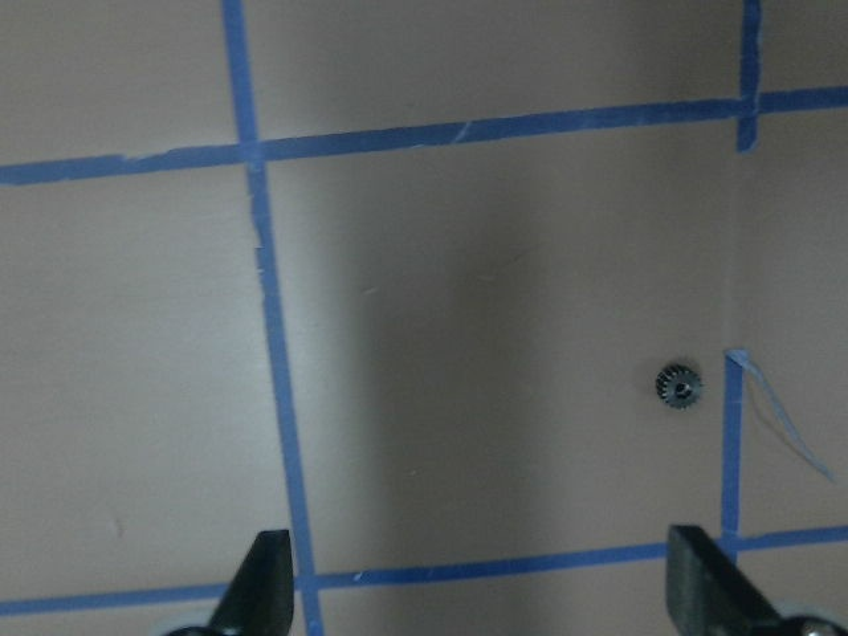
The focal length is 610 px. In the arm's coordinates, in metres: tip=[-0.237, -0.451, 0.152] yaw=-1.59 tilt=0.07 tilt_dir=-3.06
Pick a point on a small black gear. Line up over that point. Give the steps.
Small black gear: pixel (679, 383)
Spot straight below the gripper: (450, 368)
Gap right in the picture ≈ 0.121 m
Gap up in the picture ≈ -0.010 m
Picture right, in the arm's axes = (cos(yaw), sin(yaw)) = (cos(-1.59), sin(-1.59)) = (-0.019, -1.000)
Picture up, in the arm's axes = (-sin(yaw), cos(yaw)) = (1.000, -0.019)
Move = gap right × picture right + gap up × picture up = 0.121 × (-0.019, -1.000) + (-0.010) × (1.000, -0.019) = (-0.012, -0.121) m
Target = tip + move = (-0.237, -0.451) + (-0.012, -0.121) = (-0.249, -0.572) m
Distance to move = √((-0.012)² + (-0.121)²) = 0.122 m
Lined up before moving (within 0.02 m)? 0.122 ≥ 0.02, so no
